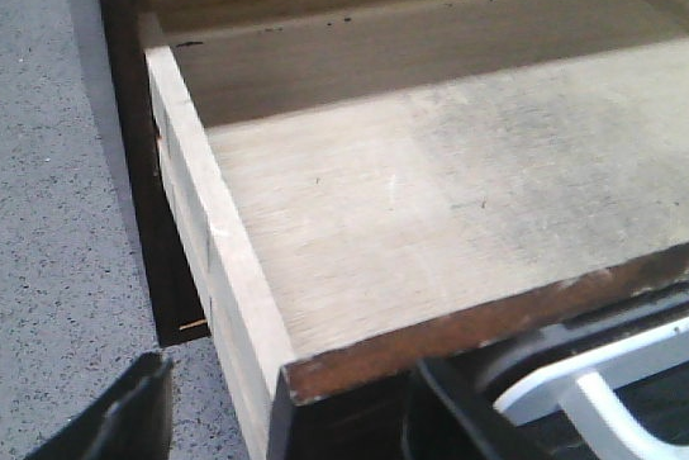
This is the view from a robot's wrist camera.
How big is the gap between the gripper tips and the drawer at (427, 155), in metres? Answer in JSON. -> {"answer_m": 0.186}
